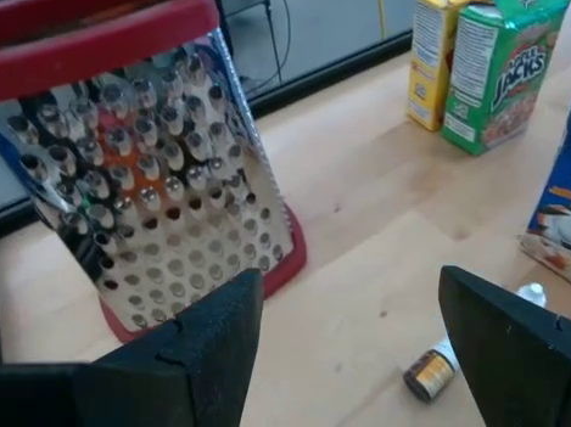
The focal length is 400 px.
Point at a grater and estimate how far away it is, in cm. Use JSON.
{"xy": [105, 102], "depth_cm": 16.5}
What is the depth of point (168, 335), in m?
0.07
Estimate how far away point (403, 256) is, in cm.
29.1
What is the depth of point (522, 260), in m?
0.28
